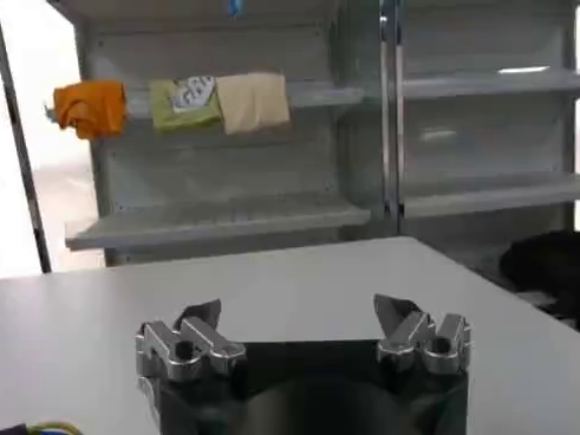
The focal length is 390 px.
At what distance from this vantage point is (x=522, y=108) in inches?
61.46

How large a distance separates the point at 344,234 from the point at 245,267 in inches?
38.61

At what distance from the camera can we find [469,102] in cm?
153.3

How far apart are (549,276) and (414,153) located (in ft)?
2.09

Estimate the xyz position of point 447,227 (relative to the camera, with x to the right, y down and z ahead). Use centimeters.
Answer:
(63.3, 4.1, 157.3)

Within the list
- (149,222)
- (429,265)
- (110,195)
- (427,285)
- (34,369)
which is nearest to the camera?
(34,369)

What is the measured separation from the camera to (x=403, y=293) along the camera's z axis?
44.9 centimetres

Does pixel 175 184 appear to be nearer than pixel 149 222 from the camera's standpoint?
No

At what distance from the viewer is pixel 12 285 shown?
568mm

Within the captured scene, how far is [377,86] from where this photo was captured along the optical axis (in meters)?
1.05

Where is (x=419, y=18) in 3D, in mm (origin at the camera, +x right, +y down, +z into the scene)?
(489, -748, 1476)

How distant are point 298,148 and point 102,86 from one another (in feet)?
2.31

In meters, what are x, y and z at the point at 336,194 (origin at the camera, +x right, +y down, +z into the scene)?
(0.175, -0.087, 1.490)

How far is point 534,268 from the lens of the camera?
131.0cm

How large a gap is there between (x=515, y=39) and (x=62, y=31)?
5.806 feet

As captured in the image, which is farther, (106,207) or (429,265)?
(106,207)

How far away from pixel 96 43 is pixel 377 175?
1.10 metres

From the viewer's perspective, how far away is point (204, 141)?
1461 mm

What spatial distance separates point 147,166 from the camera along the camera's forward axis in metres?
1.46

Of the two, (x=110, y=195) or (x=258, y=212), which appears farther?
(x=110, y=195)

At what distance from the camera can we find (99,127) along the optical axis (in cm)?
105.7

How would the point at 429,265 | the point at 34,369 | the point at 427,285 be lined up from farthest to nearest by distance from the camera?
the point at 429,265, the point at 427,285, the point at 34,369

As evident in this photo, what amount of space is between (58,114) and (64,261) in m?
0.85
